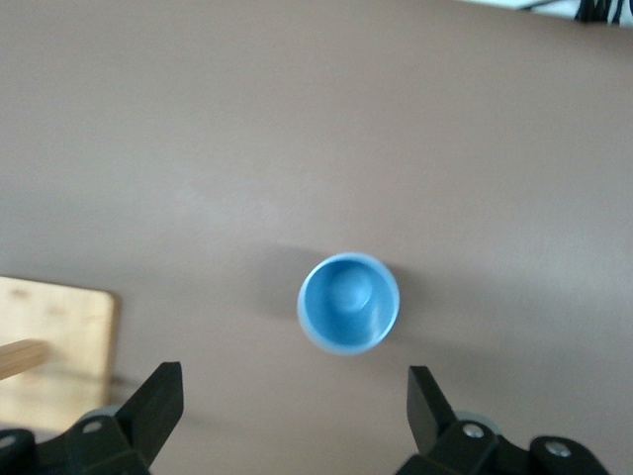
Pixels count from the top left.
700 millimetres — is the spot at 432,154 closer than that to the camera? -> yep
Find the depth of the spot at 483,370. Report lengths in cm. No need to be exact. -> 40
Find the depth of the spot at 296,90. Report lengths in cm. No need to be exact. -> 42
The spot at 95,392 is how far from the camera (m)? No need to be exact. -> 0.42
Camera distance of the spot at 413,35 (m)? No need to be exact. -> 0.41
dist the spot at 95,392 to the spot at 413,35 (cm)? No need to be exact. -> 52
